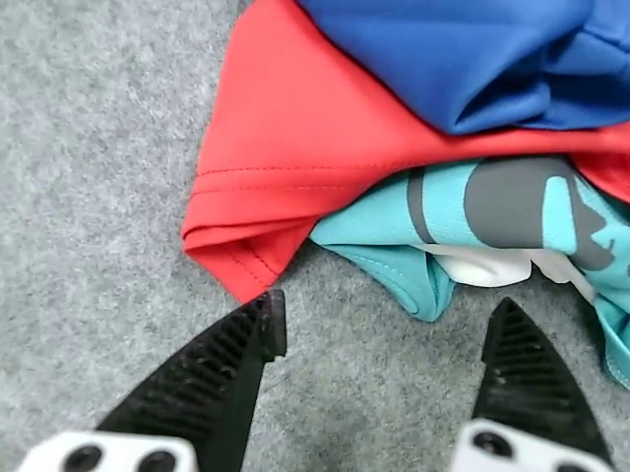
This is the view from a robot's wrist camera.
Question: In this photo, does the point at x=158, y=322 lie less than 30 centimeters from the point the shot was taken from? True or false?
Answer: True.

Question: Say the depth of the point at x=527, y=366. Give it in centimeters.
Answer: 9.6 centimeters.

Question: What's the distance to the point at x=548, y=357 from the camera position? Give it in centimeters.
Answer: 9.9 centimeters.

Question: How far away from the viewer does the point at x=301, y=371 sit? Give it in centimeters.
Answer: 17.2 centimeters.

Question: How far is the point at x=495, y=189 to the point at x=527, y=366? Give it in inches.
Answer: 2.0 inches.

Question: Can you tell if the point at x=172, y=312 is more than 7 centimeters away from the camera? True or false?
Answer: True.

